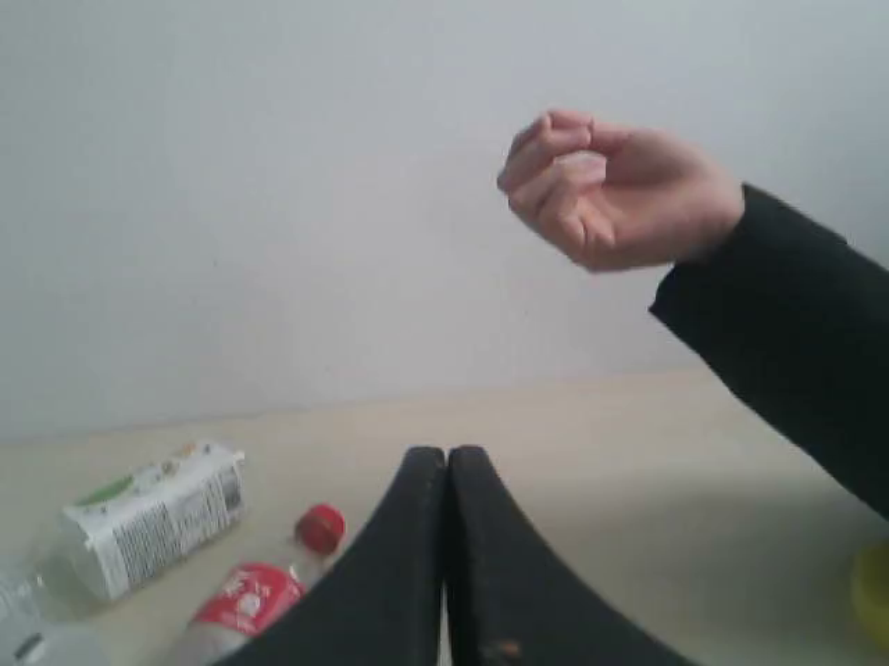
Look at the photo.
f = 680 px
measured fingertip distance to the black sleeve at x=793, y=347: 28cm
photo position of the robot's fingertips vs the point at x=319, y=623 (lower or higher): higher
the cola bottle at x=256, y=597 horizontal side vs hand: left
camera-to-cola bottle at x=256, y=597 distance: 37cm
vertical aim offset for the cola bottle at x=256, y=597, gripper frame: down 20cm
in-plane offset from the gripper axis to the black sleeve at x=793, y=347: right 17cm, down 6cm
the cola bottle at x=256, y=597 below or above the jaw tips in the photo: below
